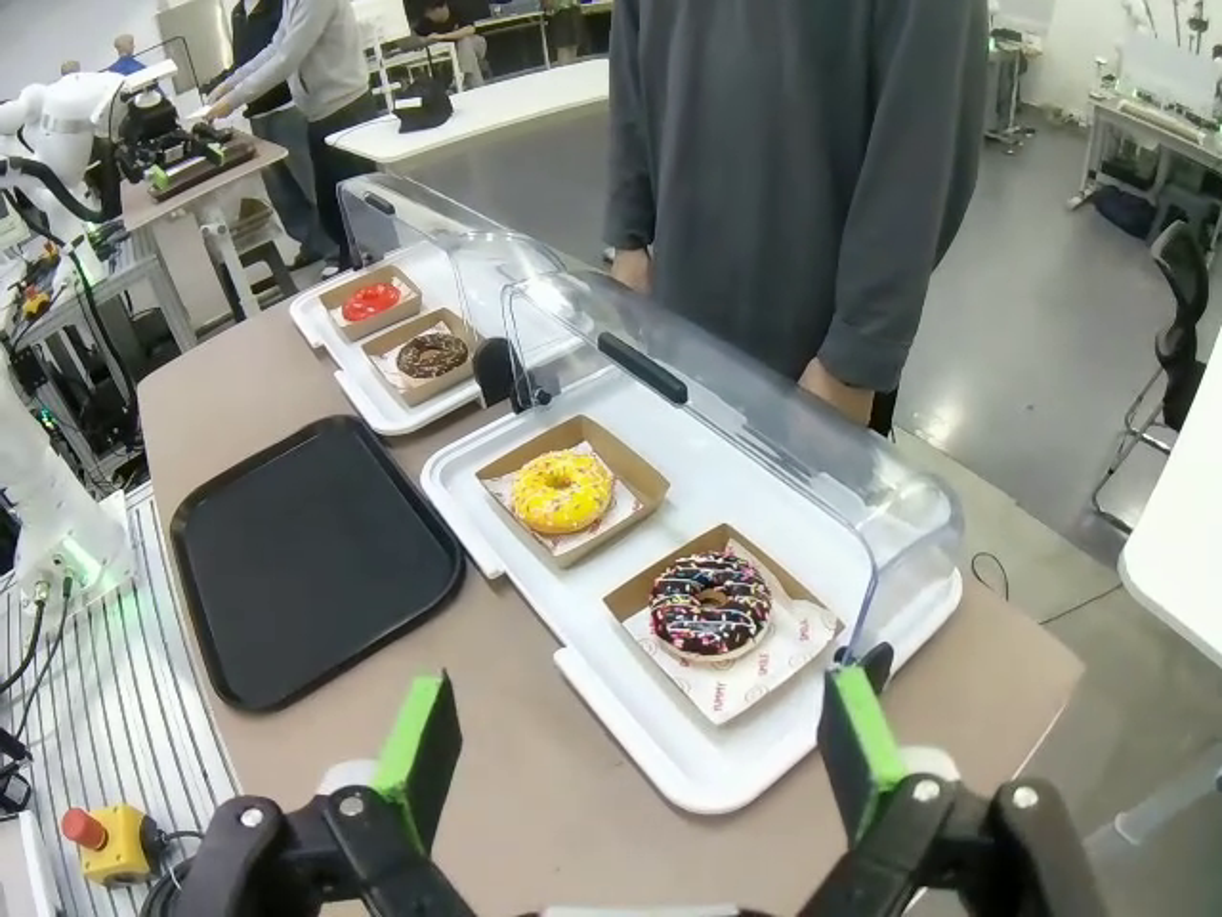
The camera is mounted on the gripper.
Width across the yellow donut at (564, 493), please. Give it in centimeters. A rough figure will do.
10 cm
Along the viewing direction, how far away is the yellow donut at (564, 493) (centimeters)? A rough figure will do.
61 cm
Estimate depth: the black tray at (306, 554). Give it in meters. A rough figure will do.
0.64 m
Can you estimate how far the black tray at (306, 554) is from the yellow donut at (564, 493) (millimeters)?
271 mm
